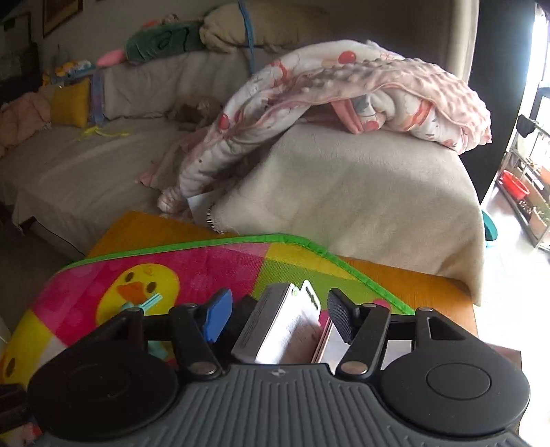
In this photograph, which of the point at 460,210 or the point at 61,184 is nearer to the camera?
the point at 460,210

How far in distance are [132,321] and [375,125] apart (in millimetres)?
284

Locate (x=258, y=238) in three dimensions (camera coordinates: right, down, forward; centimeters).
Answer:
(-2.4, 0.8, 31.9)

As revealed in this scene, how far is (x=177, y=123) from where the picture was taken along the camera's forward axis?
78.1cm

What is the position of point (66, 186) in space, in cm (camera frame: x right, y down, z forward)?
(-61.8, -13.4, 55.2)

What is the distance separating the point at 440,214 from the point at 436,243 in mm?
40

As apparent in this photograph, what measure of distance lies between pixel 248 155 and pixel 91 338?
0.300 meters

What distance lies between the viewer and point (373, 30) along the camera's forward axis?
1.964ft

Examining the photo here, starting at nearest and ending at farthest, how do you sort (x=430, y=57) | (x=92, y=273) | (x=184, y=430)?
(x=184, y=430) → (x=92, y=273) → (x=430, y=57)

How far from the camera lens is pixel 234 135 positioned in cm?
31.6

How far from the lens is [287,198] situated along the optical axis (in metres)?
0.287

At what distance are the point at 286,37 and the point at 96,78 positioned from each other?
37.69 inches

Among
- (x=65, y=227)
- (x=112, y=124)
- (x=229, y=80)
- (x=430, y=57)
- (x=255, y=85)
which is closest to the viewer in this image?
(x=255, y=85)

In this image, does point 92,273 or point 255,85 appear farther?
point 255,85

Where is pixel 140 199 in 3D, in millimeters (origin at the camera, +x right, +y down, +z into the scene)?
(-298, -71, 497)

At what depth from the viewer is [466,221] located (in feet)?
0.740

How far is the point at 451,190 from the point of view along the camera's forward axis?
0.222 meters

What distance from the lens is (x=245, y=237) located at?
320mm

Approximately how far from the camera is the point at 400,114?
0.778ft

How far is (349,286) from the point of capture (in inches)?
10.76

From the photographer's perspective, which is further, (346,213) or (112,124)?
(112,124)

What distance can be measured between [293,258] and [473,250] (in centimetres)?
21.9

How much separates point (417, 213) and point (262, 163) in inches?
6.88
